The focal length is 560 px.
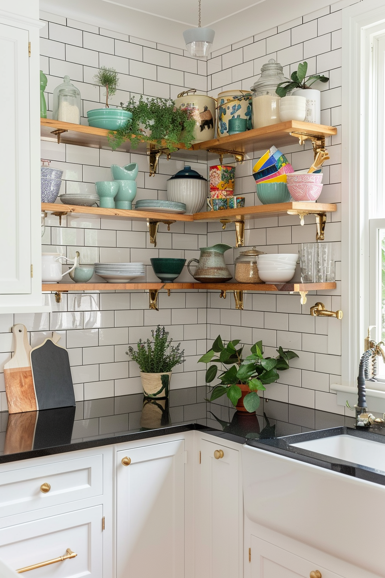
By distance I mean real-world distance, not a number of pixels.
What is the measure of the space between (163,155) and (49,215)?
74 cm

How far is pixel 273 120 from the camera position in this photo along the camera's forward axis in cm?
248

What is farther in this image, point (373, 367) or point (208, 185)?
point (208, 185)

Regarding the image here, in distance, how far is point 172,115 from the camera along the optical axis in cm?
266

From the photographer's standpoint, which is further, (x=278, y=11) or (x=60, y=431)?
(x=278, y=11)

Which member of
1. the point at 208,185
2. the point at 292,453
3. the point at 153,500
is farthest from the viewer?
the point at 208,185

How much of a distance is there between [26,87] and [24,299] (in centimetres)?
83

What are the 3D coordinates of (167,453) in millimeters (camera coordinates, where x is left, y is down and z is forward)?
(102, 667, 2281)

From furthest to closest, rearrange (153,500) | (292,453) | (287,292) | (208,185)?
(208,185), (287,292), (153,500), (292,453)

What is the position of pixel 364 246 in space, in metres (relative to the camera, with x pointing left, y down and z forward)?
(-0.72, -0.18, 2.36)

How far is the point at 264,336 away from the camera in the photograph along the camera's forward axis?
9.27 feet

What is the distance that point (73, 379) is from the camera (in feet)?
8.85

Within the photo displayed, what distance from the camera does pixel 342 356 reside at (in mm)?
2426

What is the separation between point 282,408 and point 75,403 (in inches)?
38.5

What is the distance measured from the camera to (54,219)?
2.63 metres

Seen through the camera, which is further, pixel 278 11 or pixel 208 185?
pixel 208 185

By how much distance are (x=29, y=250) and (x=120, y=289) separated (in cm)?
54

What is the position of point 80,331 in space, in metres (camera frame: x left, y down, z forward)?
(0.54, 0.21, 2.72)

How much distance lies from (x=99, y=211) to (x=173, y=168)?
70 centimetres

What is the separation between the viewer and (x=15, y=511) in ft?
6.25

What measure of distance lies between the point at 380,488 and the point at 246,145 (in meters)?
1.72

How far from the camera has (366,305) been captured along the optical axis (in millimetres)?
2375

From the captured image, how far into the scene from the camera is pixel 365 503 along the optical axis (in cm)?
160
